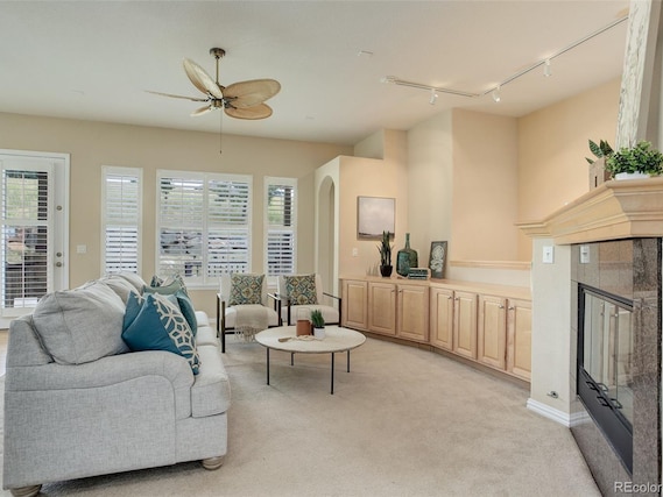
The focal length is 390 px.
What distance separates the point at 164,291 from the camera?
331 centimetres

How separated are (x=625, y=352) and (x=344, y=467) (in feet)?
4.81

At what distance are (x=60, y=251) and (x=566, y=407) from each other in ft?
19.9

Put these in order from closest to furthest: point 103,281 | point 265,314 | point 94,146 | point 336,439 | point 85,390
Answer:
1. point 85,390
2. point 336,439
3. point 103,281
4. point 265,314
5. point 94,146

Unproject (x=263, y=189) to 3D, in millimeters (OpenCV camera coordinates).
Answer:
(-1100, -963, 6302)

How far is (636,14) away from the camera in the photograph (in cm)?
189

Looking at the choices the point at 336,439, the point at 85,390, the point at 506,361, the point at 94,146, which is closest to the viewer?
the point at 85,390

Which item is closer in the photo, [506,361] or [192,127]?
[506,361]

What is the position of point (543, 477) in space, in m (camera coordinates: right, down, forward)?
(1.11, 1.20, 2.09)

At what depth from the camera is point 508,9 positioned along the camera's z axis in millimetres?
2942

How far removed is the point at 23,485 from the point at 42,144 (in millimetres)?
4989

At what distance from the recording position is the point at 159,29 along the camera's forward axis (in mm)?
3134

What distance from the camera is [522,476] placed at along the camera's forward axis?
2.09 metres

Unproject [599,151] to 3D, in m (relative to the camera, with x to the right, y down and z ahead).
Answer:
(1.40, -0.51, 2.11)

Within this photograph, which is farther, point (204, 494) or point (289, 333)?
point (289, 333)

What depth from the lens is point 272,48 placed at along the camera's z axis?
3.46m

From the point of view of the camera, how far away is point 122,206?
5.60 meters

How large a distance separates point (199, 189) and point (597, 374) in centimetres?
538

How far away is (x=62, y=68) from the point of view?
12.4ft

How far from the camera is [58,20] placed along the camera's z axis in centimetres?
299

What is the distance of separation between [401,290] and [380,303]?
372mm

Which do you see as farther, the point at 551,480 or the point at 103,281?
the point at 103,281

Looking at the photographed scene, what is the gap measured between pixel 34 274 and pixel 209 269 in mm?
2314
